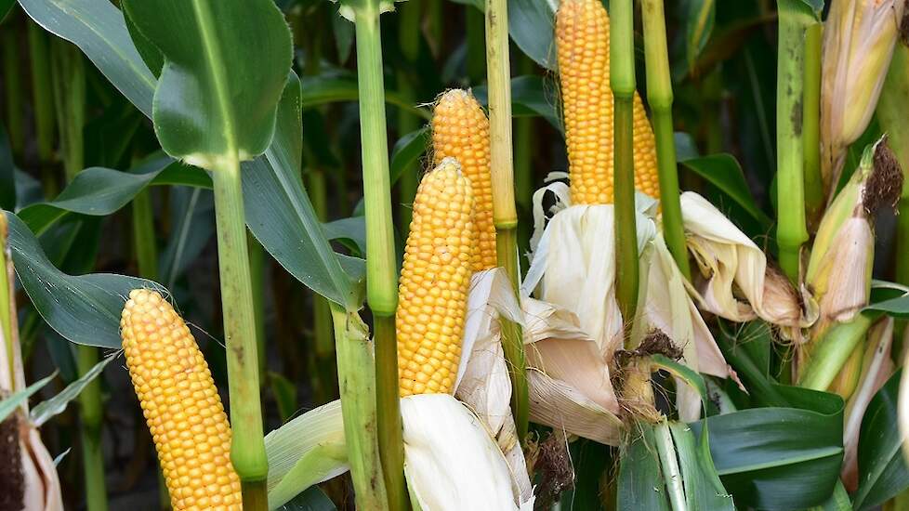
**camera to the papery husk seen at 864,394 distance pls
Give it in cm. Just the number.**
112.5

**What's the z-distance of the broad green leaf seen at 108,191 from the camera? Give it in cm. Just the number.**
113.8

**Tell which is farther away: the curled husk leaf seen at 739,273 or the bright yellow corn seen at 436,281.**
curled husk leaf

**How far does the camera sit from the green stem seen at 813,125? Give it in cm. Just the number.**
110.8

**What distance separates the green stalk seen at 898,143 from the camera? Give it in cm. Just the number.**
113.6

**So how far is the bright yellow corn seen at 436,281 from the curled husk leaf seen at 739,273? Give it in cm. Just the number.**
28.2

